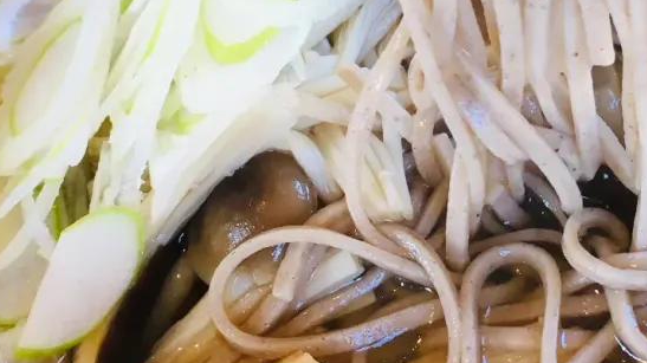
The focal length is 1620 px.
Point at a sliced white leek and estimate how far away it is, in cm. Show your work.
Pixel: (84, 280)
Endpoints: (28, 357), (130, 211)
Span in the image = √((130 − 28)² + (357 − 211)²) = 178 px
Actual span ≈ 2.8 cm
Distance from the camera = focal length × actual span ÷ span in the image = 1620 × 2.8 ÷ 178 = 25.5 cm
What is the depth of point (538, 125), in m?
0.264
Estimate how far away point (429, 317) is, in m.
0.261
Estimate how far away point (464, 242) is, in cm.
26.6
